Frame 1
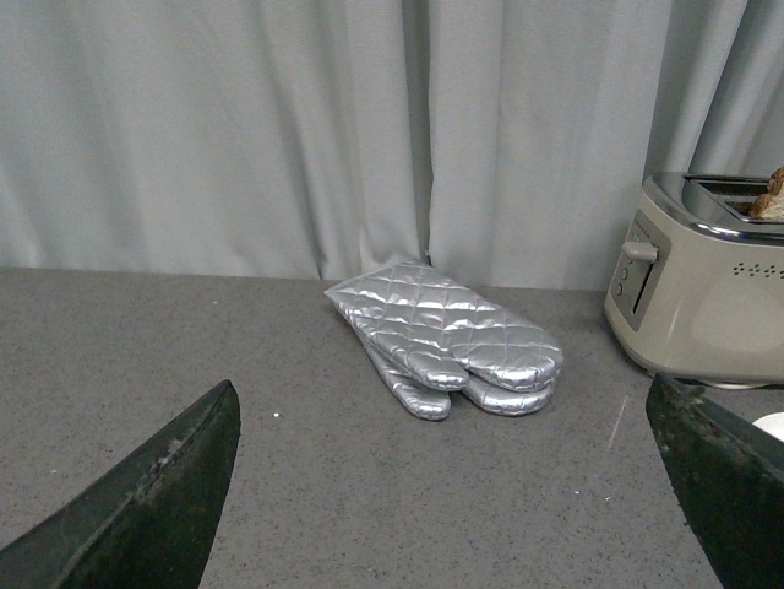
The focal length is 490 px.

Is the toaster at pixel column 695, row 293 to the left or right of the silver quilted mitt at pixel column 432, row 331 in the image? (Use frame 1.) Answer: Right
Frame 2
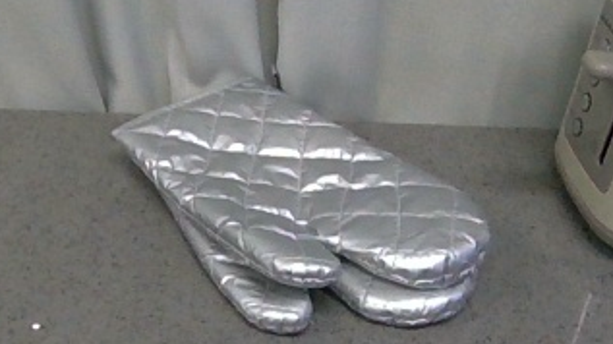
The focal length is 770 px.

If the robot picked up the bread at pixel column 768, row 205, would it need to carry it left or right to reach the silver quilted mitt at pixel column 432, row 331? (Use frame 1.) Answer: Left
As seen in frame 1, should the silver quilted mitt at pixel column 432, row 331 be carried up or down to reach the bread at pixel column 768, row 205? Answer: Up
